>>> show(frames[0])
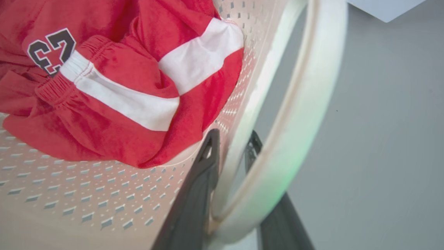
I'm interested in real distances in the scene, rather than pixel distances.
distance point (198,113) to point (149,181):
84mm
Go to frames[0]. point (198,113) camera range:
207mm
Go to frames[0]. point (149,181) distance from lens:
188mm
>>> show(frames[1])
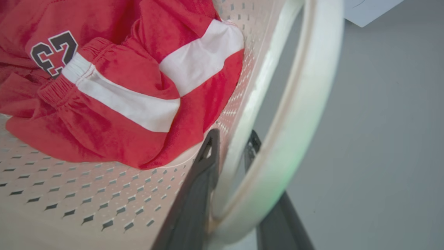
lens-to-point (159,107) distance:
178mm
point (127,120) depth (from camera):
174mm
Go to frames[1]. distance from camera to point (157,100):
176mm
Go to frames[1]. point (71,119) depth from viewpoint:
170mm
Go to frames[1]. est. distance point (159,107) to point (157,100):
7mm
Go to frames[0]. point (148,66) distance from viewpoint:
178mm
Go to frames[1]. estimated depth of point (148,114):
177mm
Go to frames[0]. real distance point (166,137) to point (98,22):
127mm
